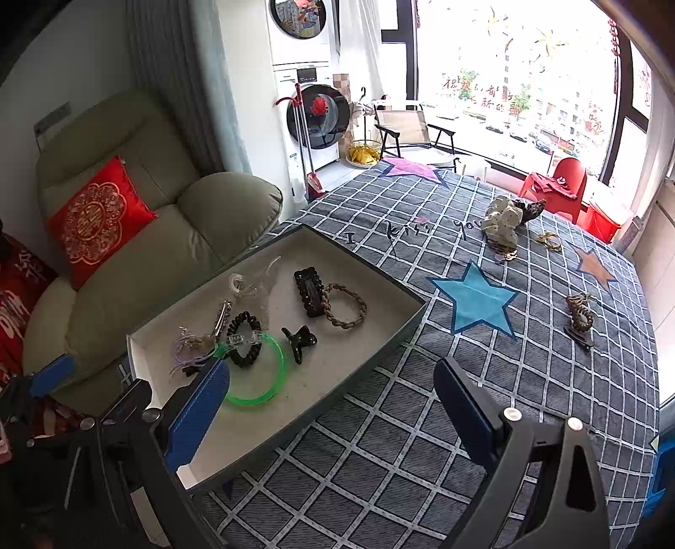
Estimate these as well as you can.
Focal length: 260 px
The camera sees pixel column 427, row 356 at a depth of 10 inches.
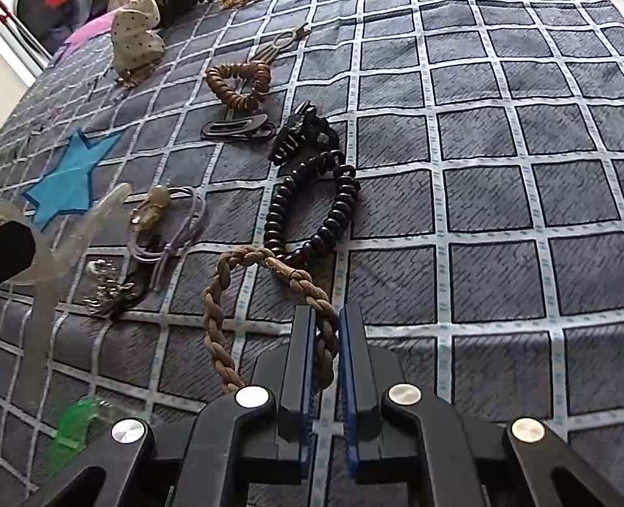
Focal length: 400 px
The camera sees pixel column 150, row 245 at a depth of 9 inches.
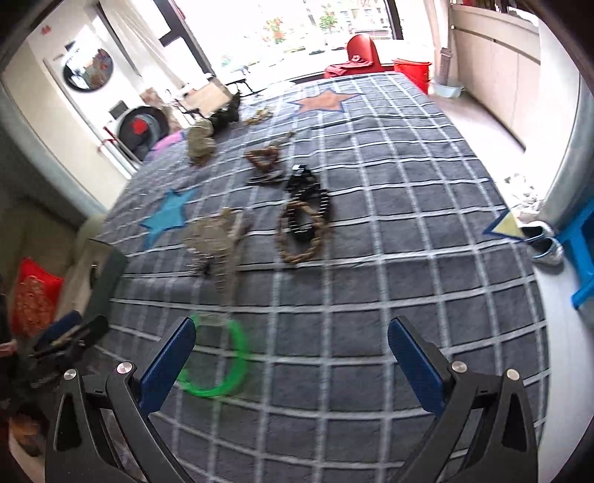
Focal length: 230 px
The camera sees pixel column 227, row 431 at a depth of 5 inches.
